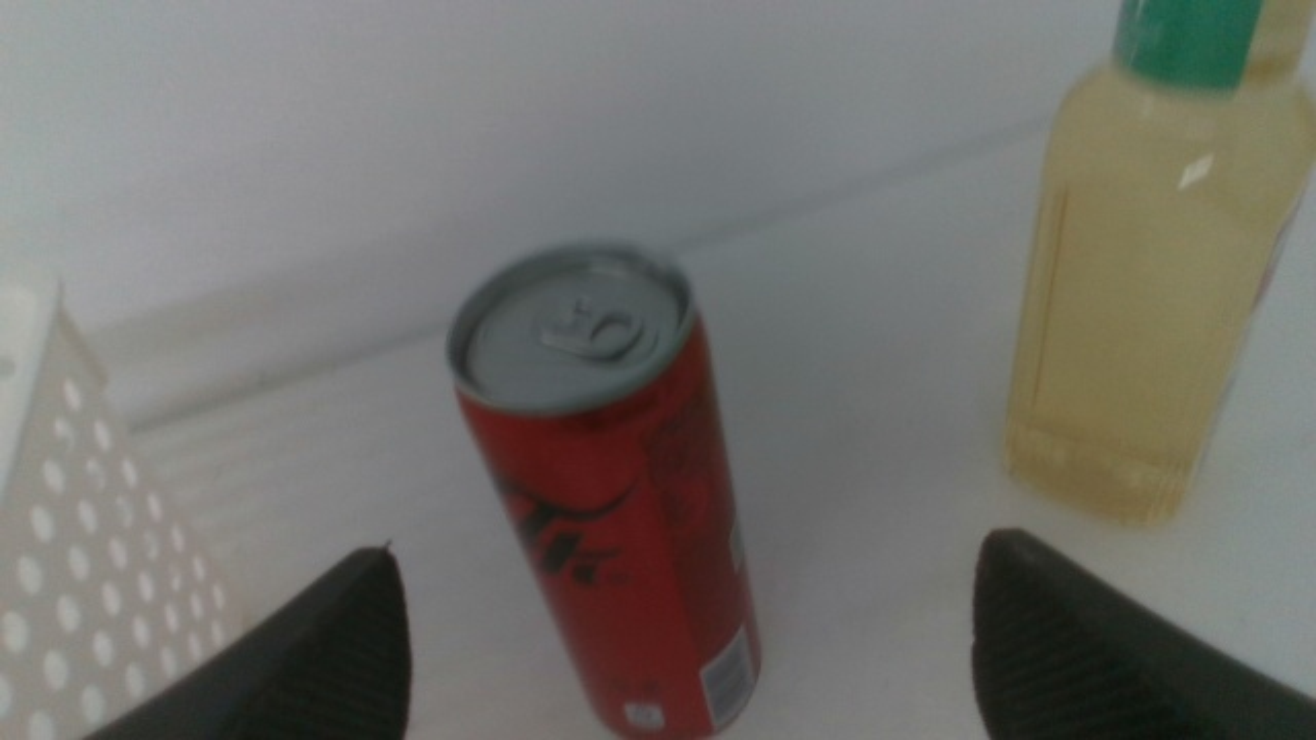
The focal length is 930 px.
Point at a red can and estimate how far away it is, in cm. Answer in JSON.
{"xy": [578, 346], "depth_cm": 18.6}
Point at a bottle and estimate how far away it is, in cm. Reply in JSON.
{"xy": [1181, 151], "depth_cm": 23.3}
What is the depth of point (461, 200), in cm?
41.9
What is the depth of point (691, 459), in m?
0.20
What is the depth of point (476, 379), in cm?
18.5
